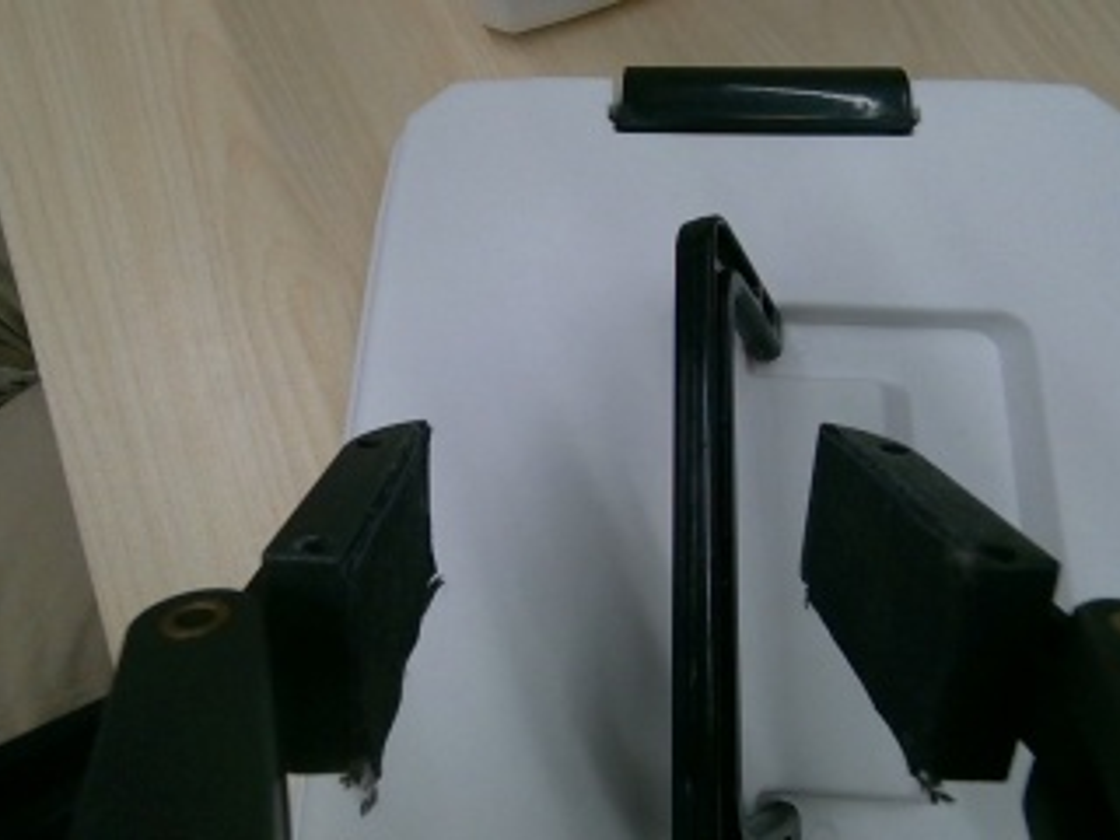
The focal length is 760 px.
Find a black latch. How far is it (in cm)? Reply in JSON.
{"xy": [764, 99], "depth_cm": 18.6}
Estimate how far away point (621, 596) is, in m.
0.158
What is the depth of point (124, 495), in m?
0.194
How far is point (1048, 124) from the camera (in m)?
0.184
